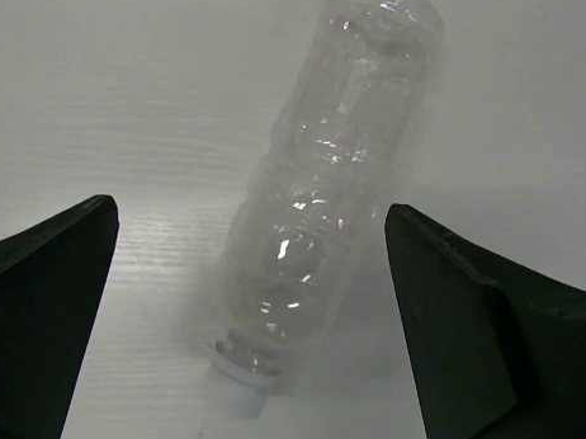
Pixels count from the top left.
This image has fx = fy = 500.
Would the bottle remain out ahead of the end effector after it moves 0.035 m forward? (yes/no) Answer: yes
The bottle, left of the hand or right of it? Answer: right
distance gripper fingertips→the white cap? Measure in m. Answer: ~0.151 m
